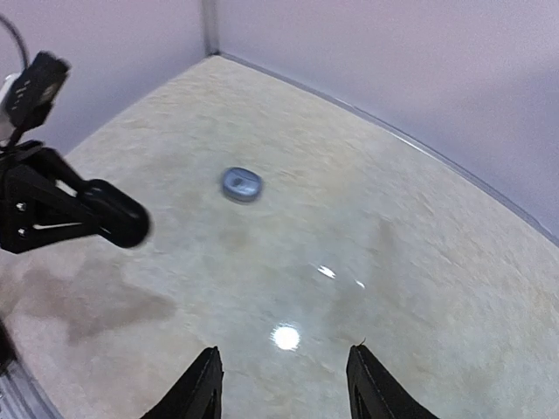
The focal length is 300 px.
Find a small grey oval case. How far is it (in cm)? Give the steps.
Location: (241, 185)
Opposite edges: (223, 179), (261, 191)
Size in pixels = √((261 − 223)² + (191 − 179)²) = 40 px
Actual size ≈ 5.9 cm
Distance = focal length × actual size ÷ size in pixels = 300 × 5.9 ÷ 40 = 44.2 cm
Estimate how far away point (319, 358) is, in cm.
32.0
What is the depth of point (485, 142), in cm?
45.7
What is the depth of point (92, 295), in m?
0.34
